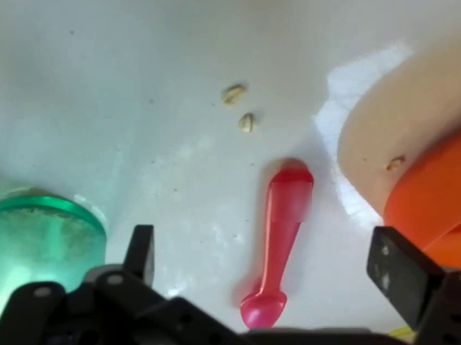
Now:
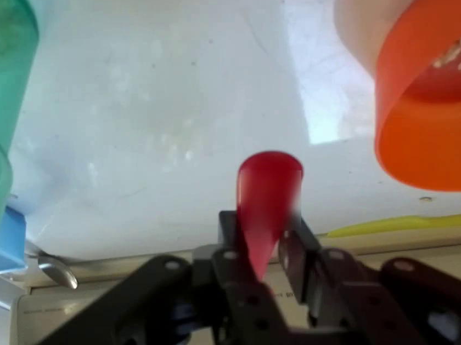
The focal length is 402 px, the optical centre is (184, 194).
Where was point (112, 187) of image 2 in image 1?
hidden
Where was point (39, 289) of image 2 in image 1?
out of view
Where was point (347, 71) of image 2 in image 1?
[357, 222]
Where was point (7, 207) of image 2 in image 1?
out of view
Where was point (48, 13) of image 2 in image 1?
[109, 220]
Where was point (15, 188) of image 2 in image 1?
hidden
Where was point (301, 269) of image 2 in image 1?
on the gripper
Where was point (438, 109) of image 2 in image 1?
[447, 240]
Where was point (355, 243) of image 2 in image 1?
hidden
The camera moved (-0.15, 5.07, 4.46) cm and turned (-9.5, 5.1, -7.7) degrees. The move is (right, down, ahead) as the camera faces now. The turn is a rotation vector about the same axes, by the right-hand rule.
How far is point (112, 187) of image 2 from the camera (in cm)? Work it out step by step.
Same point in image 1: hidden, so can't triangulate
Depth by eye ≈ 30.0 cm
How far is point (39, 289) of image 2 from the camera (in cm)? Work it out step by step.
Same point in image 1: out of view, so can't triangulate
Depth by eye ≈ 48.6 cm
